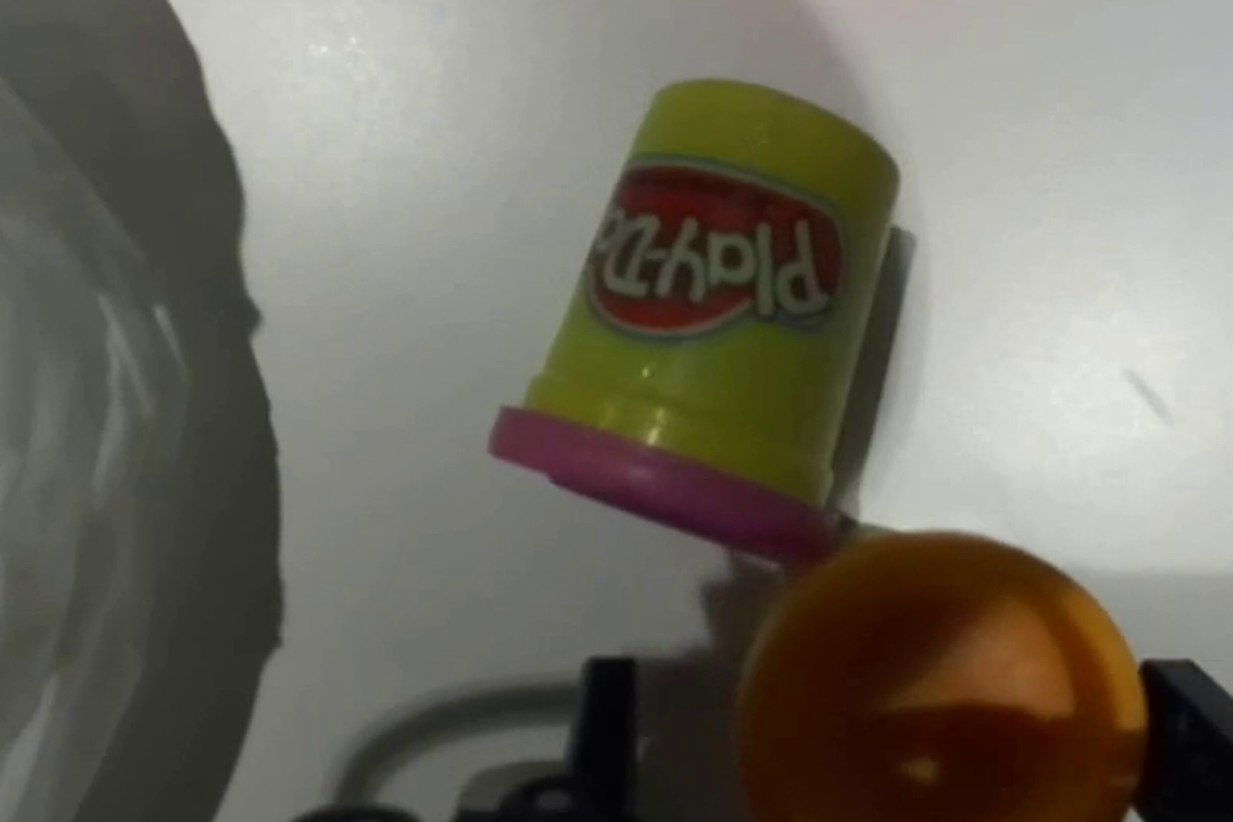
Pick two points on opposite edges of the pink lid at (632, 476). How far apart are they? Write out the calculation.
True size ≈ 4.8 cm
Endpoints: (493, 428), (833, 546)
Size in the image = √((833 − 493)² + (546 − 428)²) = 360 px
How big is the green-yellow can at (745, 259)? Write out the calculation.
True size ≈ 5.6 cm
Endpoints: (651, 517), (804, 101)
Size in the image = √((804 − 651)² + (517 − 101)²) = 443 px
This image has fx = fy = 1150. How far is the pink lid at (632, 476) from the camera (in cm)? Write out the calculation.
Distance = focal length × true size ÷ size in the image = 1150 × 4.8 ÷ 360 = 15.3 cm
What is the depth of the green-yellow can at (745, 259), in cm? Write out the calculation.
Distance = focal length × true size ÷ size in the image = 1150 × 5.6 ÷ 443 = 14.5 cm
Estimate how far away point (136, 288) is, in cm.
17.3
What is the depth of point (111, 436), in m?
0.163
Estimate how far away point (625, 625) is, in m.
0.201
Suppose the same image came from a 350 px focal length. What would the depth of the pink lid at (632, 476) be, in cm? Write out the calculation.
Distance = focal length × true size ÷ size in the image = 350 × 4.8 ÷ 360 = 4.7 cm
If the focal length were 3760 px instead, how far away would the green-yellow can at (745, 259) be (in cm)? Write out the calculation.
Distance = focal length × true size ÷ size in the image = 3760 × 5.6 ÷ 443 = 47.5 cm
